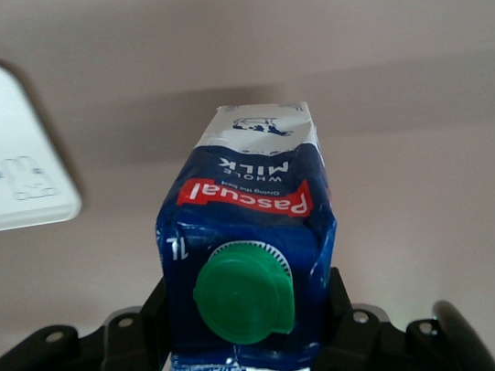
Edge to edge, how wide is the green cap located at (243, 292)?
Answer: Somewhere near 0.033 metres.
Tell me how far into the scene the green cap located at (243, 292) sits, measured from the camera.
Answer: Somewhere near 0.118 metres.
